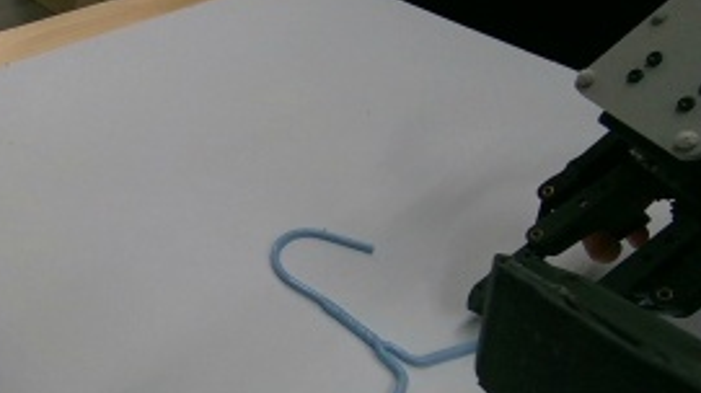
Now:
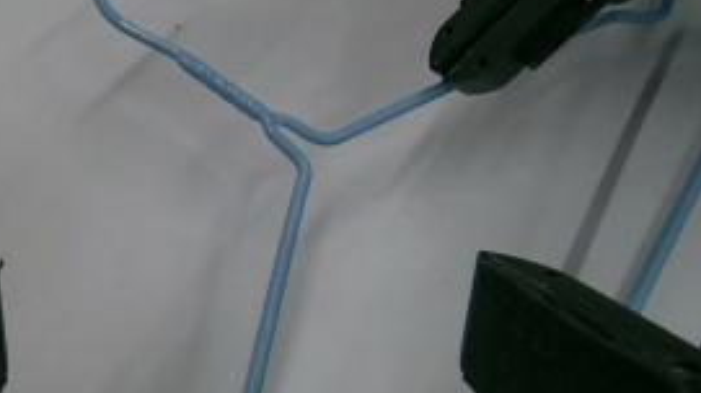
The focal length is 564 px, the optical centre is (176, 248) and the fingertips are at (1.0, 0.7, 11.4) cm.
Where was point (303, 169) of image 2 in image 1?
[401, 377]
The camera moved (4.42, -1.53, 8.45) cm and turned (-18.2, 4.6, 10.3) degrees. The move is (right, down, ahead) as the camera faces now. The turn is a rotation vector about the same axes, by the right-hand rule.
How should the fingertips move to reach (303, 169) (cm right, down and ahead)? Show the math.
Match in image 1: (401, 377)
Lens distortion: small
Corrected for the turn = (401, 377) rotated by (18.2, -4.6, -10.3) degrees = (351, 159)
Disparity in x = 351 - 303 = 48 px
Pixels from centre = 351 - 176 = 175 px
Depth = (focal length * move right - pixels from centre * move ahead) / disparity = (564 * 4.42 - 175 * 8.45) / 48 = (2492.88 - 1478.75) / 48 = 1014.13 / 48 = 21.1 cm
Right of the camera = (x - centre x) * depth / focal length = (303 - 176) * 21.1 / 564 = 4.8 cm
Down from the camera = (y - centre y) * depth / focal length = (169 - 248) * 21.1 / 564 = -3.0 cm
Offset = (right, down, depth) - fingertips = (4.8, -3.0, 21.1) - (1.0, 0.7, 11.4) = (3.8, -3.7, 9.7) cm
Between the fingers? no
